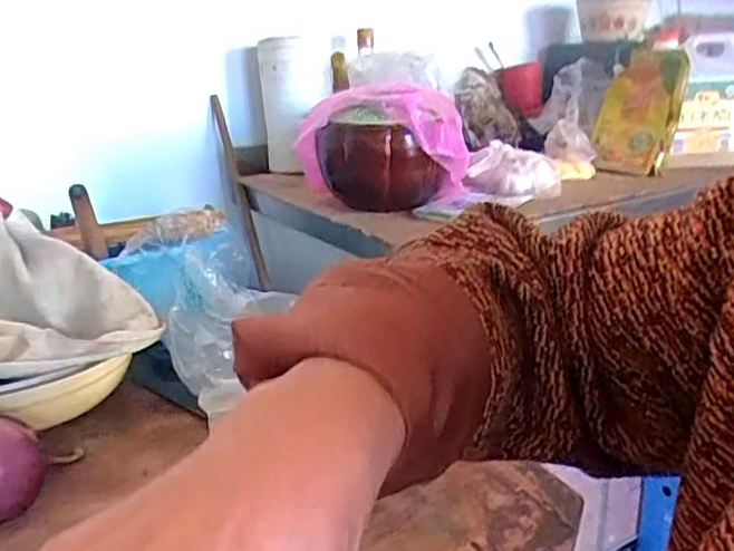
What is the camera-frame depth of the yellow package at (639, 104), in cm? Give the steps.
Edges: (660, 49), (622, 173)
True size across the view ≈ 22.4 cm
Size in pixels = √((660 − 622)² + (173 − 49)²) = 130 px
Focal length ≈ 680 px
Distance = focal length × true size / size in pixels = 680 × 22.4 / 130 = 117.2 cm
